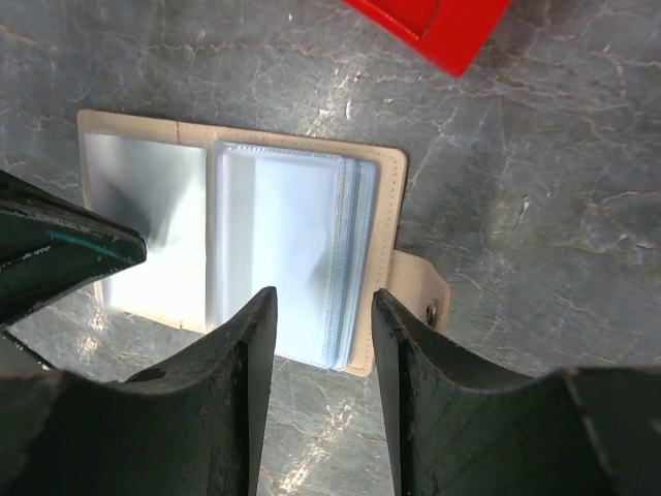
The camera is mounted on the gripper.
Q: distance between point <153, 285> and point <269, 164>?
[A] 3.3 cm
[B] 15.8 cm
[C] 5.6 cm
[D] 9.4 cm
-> [D]
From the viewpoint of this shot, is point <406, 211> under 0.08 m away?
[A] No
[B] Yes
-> [A]
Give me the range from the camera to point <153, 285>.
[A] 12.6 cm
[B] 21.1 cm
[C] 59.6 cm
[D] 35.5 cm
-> [B]
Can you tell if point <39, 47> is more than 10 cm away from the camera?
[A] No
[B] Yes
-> [B]
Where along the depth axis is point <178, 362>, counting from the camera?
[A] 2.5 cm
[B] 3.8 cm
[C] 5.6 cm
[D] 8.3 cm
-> [D]
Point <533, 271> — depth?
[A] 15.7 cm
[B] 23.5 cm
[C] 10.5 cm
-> [A]
